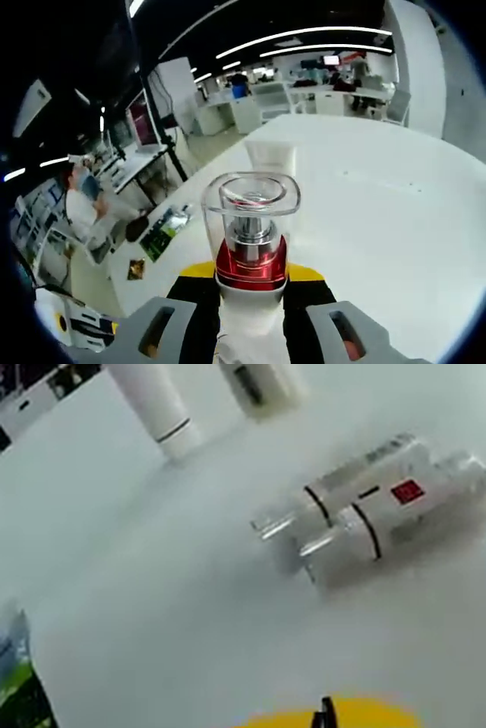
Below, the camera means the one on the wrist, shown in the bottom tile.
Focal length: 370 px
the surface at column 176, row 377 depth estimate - 56.9cm.
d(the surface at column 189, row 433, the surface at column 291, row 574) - 20.4cm.
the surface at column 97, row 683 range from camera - 22.9cm.
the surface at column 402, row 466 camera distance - 20.4cm.
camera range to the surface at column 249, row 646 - 20.3cm.
